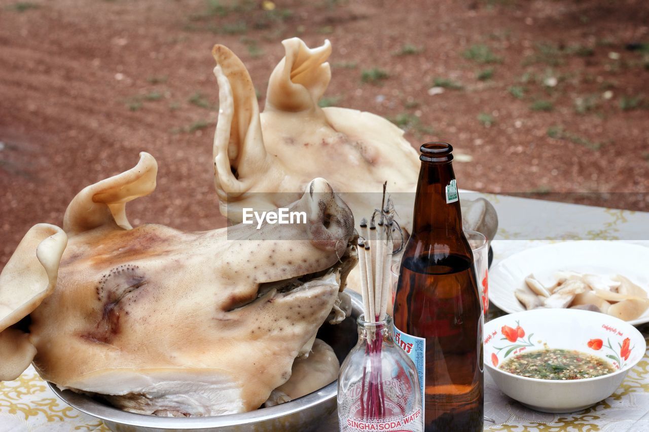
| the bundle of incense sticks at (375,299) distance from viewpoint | 889 mm. |
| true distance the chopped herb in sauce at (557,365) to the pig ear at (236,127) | 421 mm. |
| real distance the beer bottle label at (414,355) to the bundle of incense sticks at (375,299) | 118 mm. |
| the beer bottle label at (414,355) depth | 986 mm. |
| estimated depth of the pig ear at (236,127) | 1225 mm. |
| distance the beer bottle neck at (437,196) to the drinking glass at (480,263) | 189 mm. |
